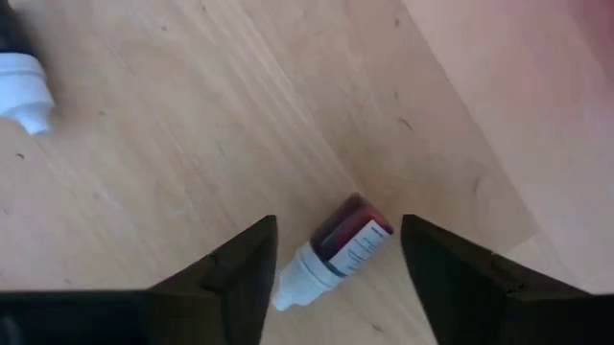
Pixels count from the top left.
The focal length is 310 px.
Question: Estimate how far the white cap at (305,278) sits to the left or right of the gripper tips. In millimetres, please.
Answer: Left: 12 mm.

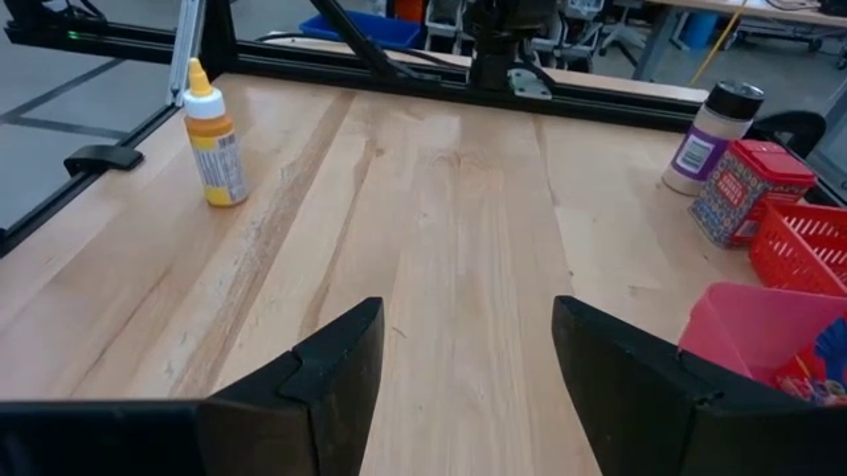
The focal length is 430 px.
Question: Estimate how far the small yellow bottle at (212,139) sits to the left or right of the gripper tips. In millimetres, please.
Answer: Left: 175 mm.

